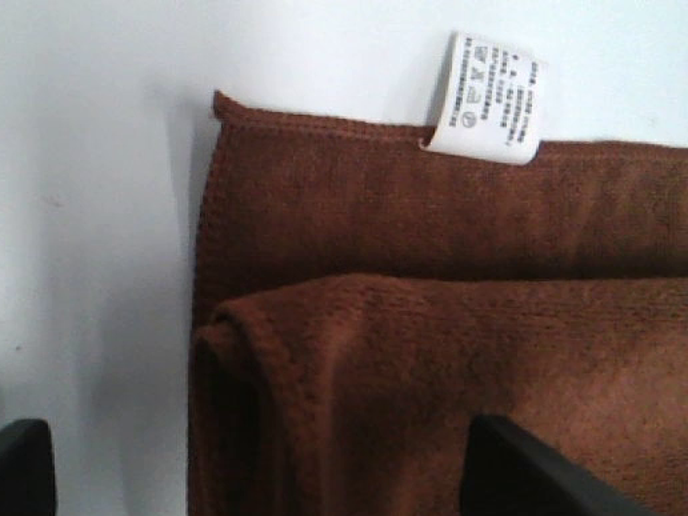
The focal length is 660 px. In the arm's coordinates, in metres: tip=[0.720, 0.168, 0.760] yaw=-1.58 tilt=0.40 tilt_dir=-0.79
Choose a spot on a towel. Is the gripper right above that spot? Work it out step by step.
Towel: at (392, 292)
Where the gripper would land: (253, 457)
Error right in the picture ≈ 0.025 m
Error up in the picture ≈ 0.031 m
Picture right, in the arm's axes = (cos(yaw), sin(yaw)) = (cos(-1.58), sin(-1.58)) = (-0.009, -1.000)
Picture up, in the arm's axes = (-sin(yaw), cos(yaw)) = (1.000, -0.009)
Move = error right * picture right + error up * picture up = 0.025 * (-0.009, -1.000) + 0.031 * (1.000, -0.009) = (0.031, -0.025) m
Goal = tip + move = (0.720, 0.168) + (0.031, -0.025) = (0.751, 0.143) m
Distance to move = sqrt(0.031^2 + (-0.025)^2) = 0.040 m
Lined up (within 0.02 m)? 0.040 >= 0.02, so no
